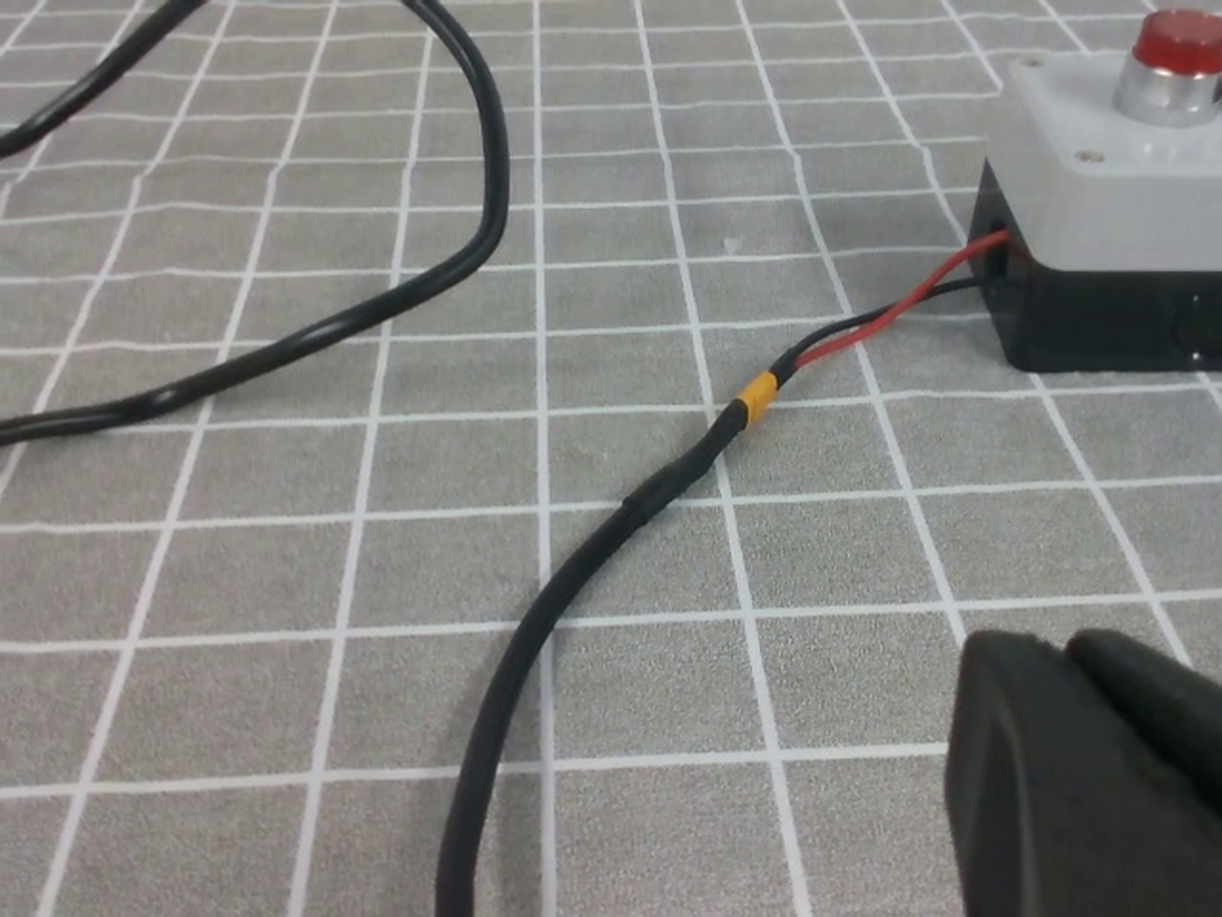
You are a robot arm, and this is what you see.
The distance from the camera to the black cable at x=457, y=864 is 22.4 cm.
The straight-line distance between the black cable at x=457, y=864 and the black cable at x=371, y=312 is 16.4 cm.
